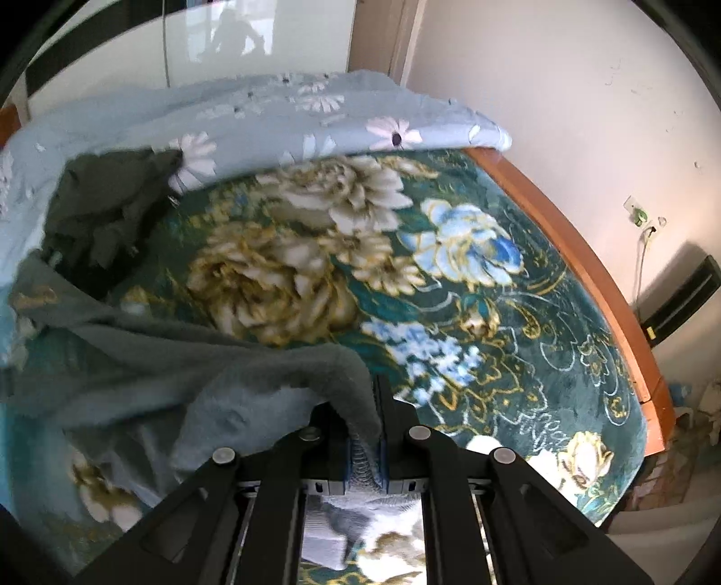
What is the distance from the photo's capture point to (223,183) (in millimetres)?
408

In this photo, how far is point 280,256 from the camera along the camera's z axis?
0.331 meters

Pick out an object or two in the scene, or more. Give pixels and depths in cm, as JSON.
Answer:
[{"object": "bed", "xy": [450, 293], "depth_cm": 32.5}]

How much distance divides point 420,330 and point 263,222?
10.19 inches

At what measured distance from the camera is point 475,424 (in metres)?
0.238

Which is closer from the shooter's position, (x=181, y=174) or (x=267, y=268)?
(x=267, y=268)

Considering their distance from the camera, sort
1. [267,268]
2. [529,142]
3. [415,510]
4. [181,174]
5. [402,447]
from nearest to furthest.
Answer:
[402,447] < [415,510] < [267,268] < [181,174] < [529,142]

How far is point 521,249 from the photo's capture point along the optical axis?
1.273 feet

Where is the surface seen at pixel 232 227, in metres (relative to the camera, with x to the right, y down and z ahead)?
(-0.181, -0.116, 0.353)

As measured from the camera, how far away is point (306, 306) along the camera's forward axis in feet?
0.969

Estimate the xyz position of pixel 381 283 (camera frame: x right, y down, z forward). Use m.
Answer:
(0.025, -0.030, 0.324)

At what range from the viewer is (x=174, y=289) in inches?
11.38

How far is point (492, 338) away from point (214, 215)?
419mm

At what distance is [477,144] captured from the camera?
0.570m

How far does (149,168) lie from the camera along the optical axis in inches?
11.80

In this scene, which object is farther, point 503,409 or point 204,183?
point 204,183

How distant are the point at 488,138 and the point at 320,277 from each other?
0.611m

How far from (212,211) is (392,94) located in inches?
24.57
